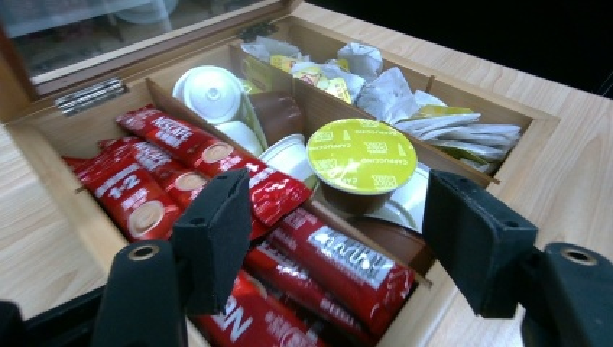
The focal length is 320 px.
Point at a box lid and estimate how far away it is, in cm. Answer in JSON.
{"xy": [26, 87], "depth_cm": 15.3}
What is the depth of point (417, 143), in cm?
17.3
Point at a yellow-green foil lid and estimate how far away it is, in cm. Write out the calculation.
Pixel: (363, 156)
Edge pixels: (308, 156), (415, 156)
Apparent size = 415 - 308 = 107 px
True size ≈ 5.1 cm
Distance = focal length × true size / apparent size = 320 × 5.1 / 107 = 15.3 cm
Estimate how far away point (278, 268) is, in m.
0.134
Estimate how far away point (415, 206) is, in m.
0.165
